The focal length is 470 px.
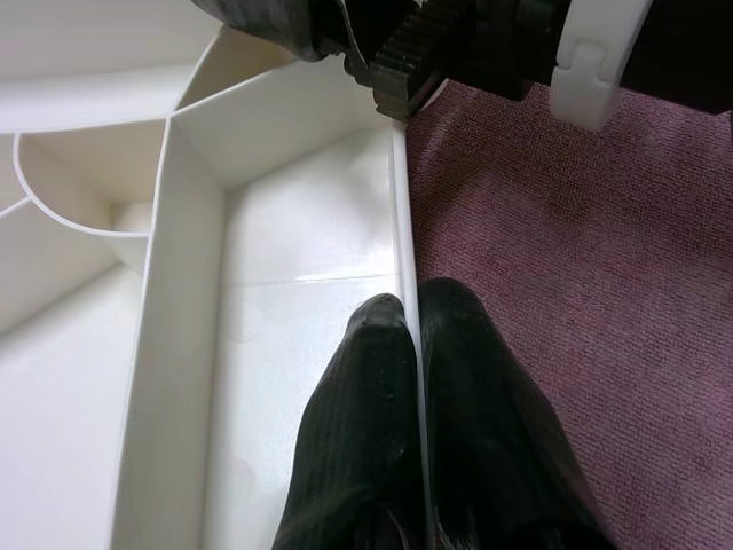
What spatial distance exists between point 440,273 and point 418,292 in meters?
0.04

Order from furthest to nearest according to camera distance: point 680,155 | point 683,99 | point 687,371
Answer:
point 680,155 > point 687,371 > point 683,99

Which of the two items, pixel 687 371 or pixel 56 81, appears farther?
pixel 56 81

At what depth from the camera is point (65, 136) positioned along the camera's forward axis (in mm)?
143

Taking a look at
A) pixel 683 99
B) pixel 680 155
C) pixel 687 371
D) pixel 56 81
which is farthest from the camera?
pixel 56 81

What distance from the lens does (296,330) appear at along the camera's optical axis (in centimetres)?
13.6

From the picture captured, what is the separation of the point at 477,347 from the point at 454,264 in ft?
0.22

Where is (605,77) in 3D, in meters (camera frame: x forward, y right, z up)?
(0.077, 0.040, 0.034)

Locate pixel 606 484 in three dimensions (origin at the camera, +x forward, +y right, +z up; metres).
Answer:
(0.109, 0.057, -0.051)

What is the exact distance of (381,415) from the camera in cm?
6.1

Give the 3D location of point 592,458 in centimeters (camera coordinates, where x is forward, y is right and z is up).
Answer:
(11.1, 5.5, -4.5)

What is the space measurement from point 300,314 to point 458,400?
82 millimetres

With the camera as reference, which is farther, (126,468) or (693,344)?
(693,344)

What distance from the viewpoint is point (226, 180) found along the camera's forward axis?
0.515ft

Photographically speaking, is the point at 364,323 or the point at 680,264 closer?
the point at 364,323

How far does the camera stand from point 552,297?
0.13 m

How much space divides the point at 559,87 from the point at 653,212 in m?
0.07

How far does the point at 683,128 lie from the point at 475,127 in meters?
0.06

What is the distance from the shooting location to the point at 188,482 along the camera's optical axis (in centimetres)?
11.3

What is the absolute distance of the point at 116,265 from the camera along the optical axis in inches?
6.26

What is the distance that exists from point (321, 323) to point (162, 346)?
0.04 m

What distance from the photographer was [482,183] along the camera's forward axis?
0.14 m

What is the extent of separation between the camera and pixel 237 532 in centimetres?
11.5
